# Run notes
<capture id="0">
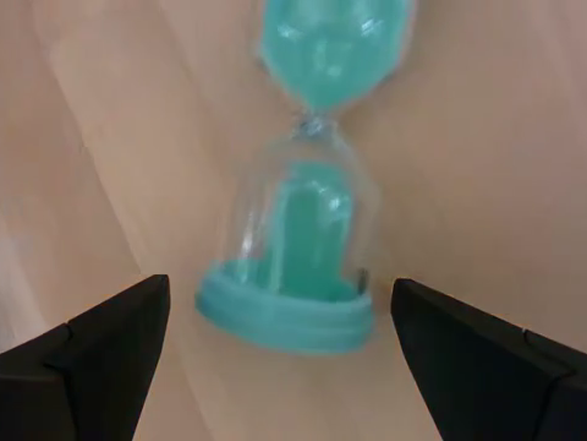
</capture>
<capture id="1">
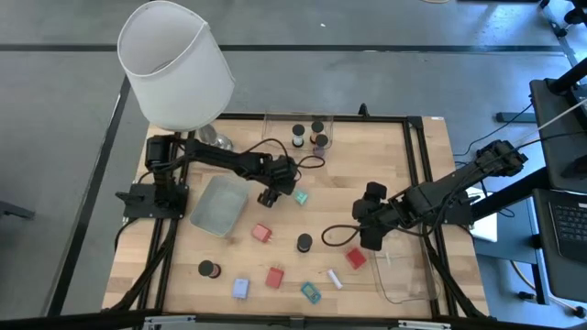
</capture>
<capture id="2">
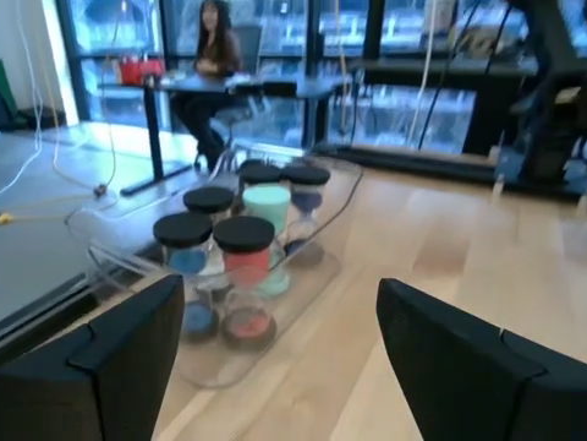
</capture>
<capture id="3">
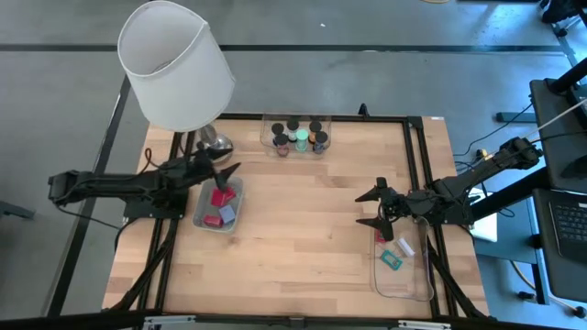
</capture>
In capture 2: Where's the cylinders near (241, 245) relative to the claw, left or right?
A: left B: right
A: left

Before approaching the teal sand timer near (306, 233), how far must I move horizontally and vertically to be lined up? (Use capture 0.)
Right by 7 mm, then up by 17 mm.

